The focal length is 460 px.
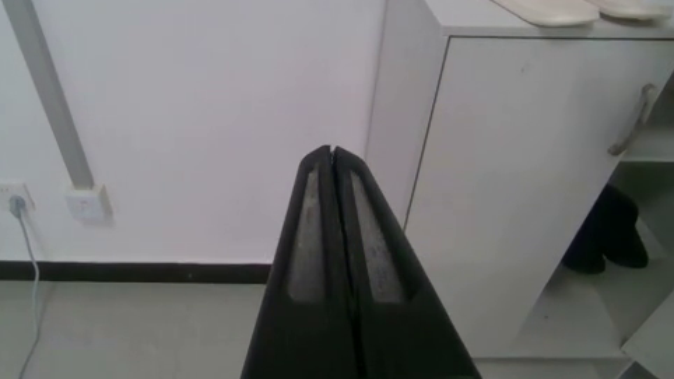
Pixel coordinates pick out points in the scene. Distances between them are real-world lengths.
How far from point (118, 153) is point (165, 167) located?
93 mm

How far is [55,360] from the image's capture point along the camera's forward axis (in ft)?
3.131

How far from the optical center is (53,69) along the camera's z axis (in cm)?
73.3

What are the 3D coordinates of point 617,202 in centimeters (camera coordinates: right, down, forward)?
(50.8, 2.2, 88.8)

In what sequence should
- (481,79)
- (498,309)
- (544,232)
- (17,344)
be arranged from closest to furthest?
(481,79)
(544,232)
(498,309)
(17,344)

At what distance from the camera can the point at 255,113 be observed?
0.827 m

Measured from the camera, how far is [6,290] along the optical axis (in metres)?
1.057

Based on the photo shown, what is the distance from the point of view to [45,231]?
3.214 feet

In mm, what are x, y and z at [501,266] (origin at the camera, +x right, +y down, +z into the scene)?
(244, 115, 720)

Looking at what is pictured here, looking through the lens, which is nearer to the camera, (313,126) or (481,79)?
(481,79)

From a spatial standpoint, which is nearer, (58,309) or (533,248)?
(533,248)

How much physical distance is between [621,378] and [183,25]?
1.155 metres

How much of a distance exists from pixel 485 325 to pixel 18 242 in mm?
1012

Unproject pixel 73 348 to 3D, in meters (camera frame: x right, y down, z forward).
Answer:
(-0.587, 0.355, 0.975)

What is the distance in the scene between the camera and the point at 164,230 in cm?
100.1

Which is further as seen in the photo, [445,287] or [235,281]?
[235,281]

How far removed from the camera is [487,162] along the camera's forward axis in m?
0.573

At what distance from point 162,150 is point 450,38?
1.986 feet

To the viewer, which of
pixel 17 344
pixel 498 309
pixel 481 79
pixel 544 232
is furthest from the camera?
pixel 17 344

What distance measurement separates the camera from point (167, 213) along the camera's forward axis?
0.970 m

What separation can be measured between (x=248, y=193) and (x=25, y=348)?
61.3 cm

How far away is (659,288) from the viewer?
2.845 ft

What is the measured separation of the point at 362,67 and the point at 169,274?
682mm
